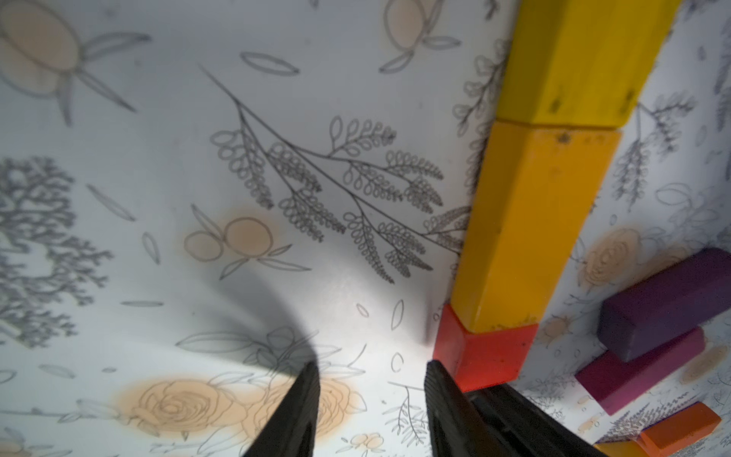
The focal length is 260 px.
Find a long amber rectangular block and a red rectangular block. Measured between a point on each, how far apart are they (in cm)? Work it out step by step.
Long amber rectangular block: pixel (534, 205), depth ≈ 6.6 cm
Red rectangular block: pixel (486, 352), depth ≈ 9.0 cm
Offset across the image ≈ 4.6 cm
Depth offset = 9.0 - 6.6 = 2.4 cm
Distance = √(offset across the image² + depth offset²) = √(4.6² + 2.4²) = 5.2 cm
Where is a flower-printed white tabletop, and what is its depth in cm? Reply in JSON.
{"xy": [277, 118], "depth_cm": 5.7}
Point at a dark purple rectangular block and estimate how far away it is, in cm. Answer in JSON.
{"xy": [668, 300], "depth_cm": 11.2}
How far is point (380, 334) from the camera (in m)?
0.095
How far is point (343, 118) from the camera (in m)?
0.060
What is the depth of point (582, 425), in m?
0.186
